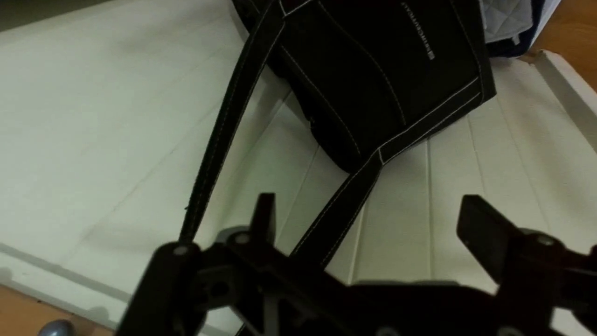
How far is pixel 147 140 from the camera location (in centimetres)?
42.8

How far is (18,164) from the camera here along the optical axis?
0.36 metres

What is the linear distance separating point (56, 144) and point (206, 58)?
31.3 cm

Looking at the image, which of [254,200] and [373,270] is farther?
[254,200]

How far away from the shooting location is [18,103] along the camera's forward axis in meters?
0.43

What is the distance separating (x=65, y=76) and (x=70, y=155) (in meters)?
0.18

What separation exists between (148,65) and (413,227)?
48.0 cm

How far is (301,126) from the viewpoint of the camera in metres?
0.53

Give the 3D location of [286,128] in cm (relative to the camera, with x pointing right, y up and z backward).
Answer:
(-2.2, 6.3, -52.3)

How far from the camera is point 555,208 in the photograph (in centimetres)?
48.9

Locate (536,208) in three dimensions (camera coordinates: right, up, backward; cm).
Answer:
(33.2, -5.5, -48.2)

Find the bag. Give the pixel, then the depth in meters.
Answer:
(354, 70), 0.425 meters

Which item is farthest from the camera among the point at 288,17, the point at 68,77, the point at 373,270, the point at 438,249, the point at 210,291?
the point at 68,77

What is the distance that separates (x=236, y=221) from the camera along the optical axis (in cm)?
37.3

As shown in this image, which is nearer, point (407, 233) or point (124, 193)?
point (124, 193)

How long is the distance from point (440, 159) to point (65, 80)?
56.5 centimetres

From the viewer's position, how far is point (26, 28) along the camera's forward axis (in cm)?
57.1

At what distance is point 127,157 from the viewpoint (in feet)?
1.31
